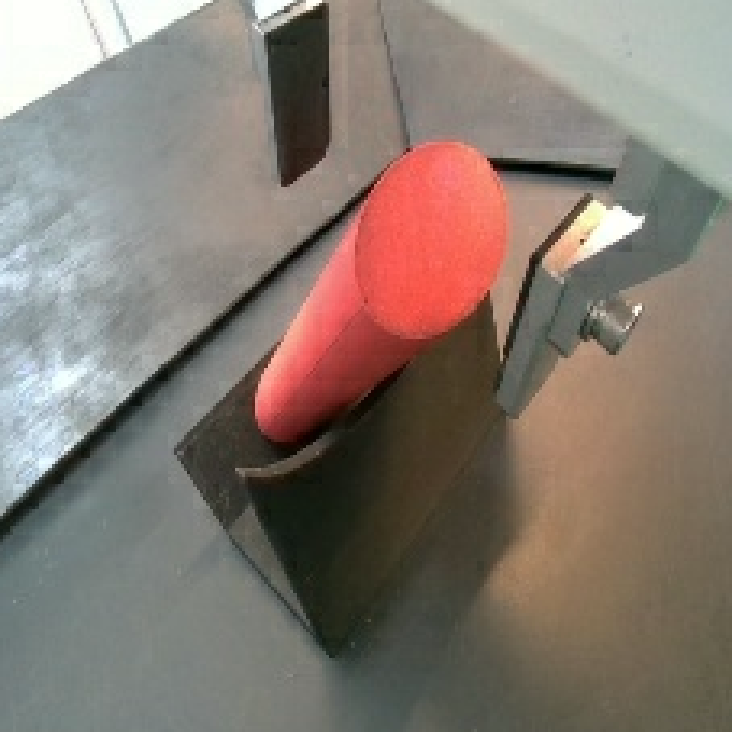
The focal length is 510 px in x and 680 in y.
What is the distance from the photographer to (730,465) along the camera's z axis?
0.612 ft

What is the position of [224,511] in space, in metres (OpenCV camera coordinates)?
(-0.068, 0.052, 0.241)

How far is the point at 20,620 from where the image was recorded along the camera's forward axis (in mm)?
257

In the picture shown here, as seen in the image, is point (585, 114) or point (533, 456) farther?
point (585, 114)

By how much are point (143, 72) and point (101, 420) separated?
23.2 centimetres

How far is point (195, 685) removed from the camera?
0.203 m

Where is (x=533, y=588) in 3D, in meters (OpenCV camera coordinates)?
(0.061, 0.060, 0.182)

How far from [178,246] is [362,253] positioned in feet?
0.996

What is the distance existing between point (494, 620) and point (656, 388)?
10.8cm

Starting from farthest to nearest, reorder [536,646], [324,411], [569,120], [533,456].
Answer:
[569,120] > [533,456] > [324,411] > [536,646]

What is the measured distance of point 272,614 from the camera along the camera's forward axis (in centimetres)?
21.2

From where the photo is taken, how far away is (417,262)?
0.127 meters

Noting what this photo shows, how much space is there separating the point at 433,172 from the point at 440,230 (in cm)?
1.2

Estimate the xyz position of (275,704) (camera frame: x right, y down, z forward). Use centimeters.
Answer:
(-3.3, 9.4, 18.6)

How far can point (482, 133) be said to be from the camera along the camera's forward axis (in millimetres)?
411

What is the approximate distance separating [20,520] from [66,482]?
2.9 centimetres

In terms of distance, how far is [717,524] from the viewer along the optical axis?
0.175 metres

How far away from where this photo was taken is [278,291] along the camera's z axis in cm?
39.2

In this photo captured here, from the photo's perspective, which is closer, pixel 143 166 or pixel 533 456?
pixel 533 456

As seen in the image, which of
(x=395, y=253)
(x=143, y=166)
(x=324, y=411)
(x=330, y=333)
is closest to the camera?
(x=395, y=253)

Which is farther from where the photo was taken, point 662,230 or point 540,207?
point 540,207

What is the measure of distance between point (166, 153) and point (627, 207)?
0.390 m

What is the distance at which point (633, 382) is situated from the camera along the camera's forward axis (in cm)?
22.6
